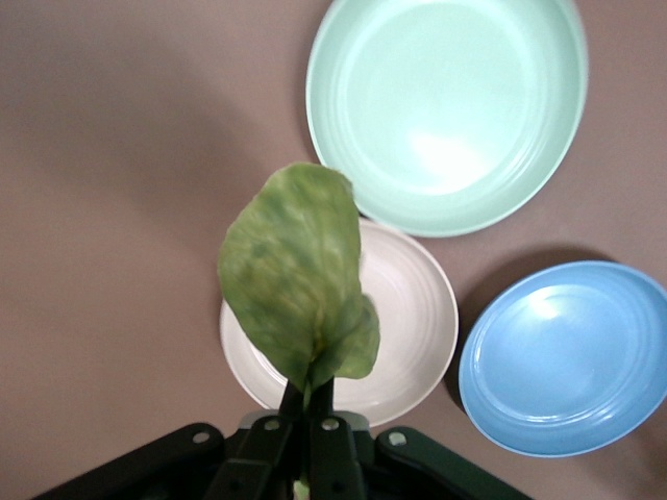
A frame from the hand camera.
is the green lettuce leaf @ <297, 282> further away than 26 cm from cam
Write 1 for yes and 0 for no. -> 0
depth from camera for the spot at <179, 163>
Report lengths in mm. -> The camera is 315 mm from the spot at <179, 163>.
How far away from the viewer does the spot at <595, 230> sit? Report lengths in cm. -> It's 34.0 cm away.
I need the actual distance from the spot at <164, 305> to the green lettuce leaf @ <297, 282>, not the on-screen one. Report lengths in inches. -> Straight line: 10.3 in.
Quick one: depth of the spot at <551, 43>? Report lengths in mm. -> Depth: 284 mm.
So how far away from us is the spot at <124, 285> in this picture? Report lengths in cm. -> The camera is 34.3 cm from the spot at <124, 285>.
